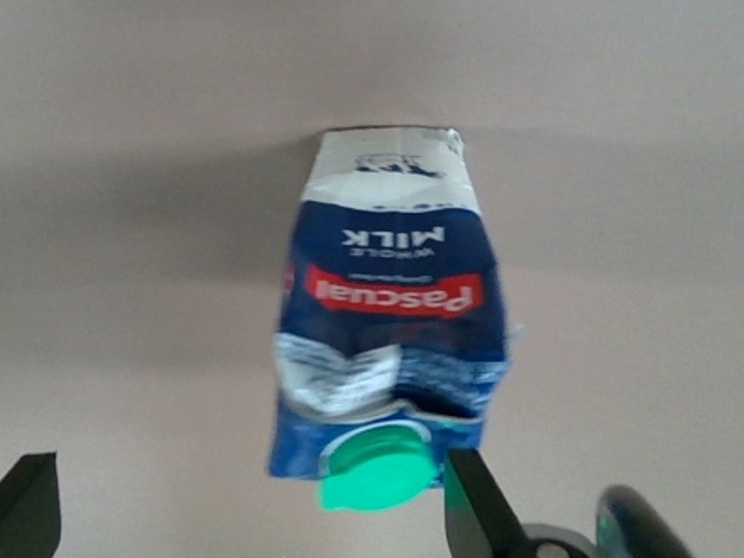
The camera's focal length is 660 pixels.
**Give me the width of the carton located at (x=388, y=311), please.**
approx. 2.7 inches

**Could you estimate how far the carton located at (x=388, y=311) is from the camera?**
approx. 7.9 inches

